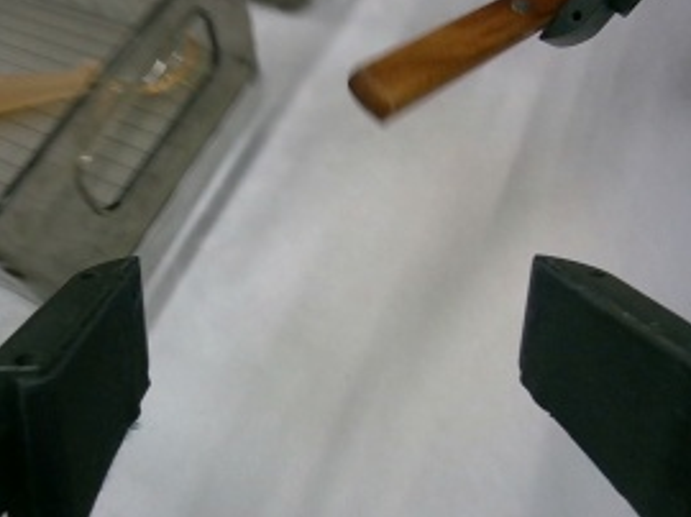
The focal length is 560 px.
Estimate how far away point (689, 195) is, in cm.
22.1
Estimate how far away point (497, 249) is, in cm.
21.8
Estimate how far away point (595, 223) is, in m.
0.219
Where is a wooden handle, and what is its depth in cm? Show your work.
Location: (449, 52)
Edges: (463, 18), (487, 61)
Span in pixels = √((487 − 463)² + (61 − 18)²) = 49 px
Physical span ≈ 1.4 cm
Distance = focal length × physical span ÷ span in pixels = 560 × 1.4 ÷ 49 = 16.0 cm
